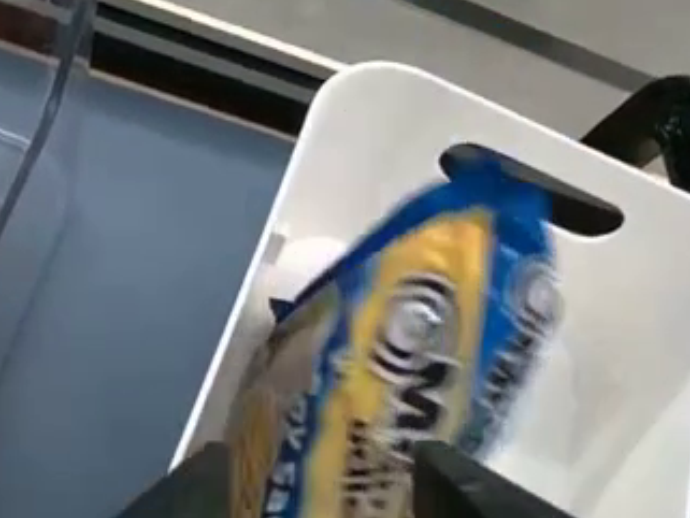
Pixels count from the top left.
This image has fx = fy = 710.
Taking the white bin at (x=665, y=344) as reference, the yellow-and-blue Maruchan packet at (x=385, y=441) appears on the left side in the photo.
Pushing the white bin at (x=665, y=344) to the yellow-and-blue Maruchan packet at (x=385, y=441) moves it, in depth from the camera, closer
The way the yellow-and-blue Maruchan packet at (x=385, y=441) must go, vertically in the frame, to land at the white bin at (x=665, y=344) is up.
